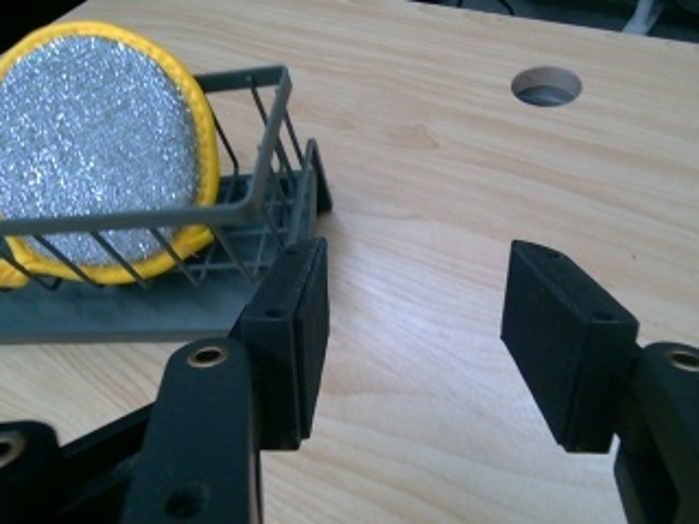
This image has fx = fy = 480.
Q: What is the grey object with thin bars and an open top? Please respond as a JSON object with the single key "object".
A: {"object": "basket"}
Q: How far off is the basket near (245, 206) from whoever took this picture?
A: Around 17.5 cm.
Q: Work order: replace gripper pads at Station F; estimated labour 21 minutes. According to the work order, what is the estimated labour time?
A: 21 minutes
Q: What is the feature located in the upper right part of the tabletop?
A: It is a round hole cut through the tabletop.
Q: Could you estimate how far pixel (354, 31) is from the camera?
A: Around 43.0 cm.
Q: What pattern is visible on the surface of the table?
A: A light wood grain
